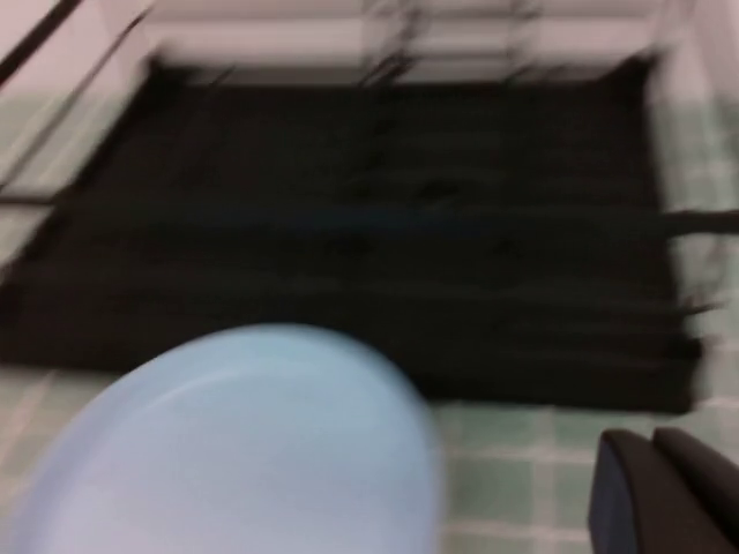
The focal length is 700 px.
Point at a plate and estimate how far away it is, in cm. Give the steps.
Pixel: (232, 451)
Edges: (57, 439), (433, 439)
Apparent span = 433 - 57 = 376 px
Real span ≈ 18.7 cm
Distance from the camera = focal length · real span / apparent span = 700 · 18.7 / 376 = 34.8 cm
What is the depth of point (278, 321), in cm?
41.7
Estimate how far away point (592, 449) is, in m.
0.356
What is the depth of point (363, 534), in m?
0.316
